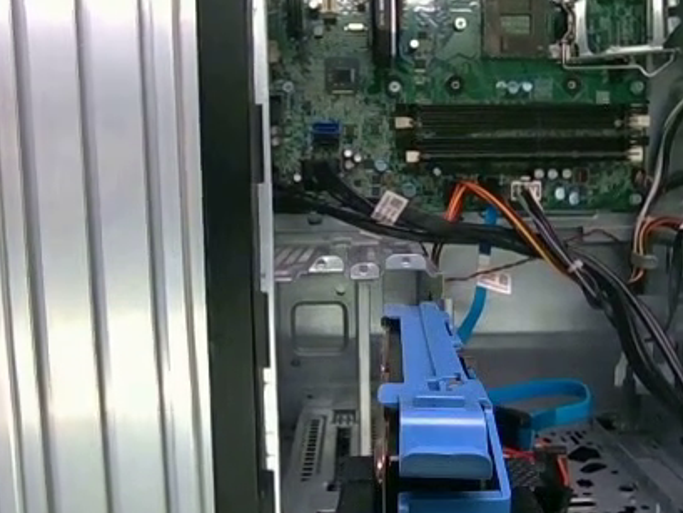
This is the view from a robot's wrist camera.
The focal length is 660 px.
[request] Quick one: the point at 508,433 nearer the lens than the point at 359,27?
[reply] yep
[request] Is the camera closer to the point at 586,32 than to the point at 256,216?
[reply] nope
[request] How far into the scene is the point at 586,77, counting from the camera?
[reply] 412mm
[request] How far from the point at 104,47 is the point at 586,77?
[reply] 313mm
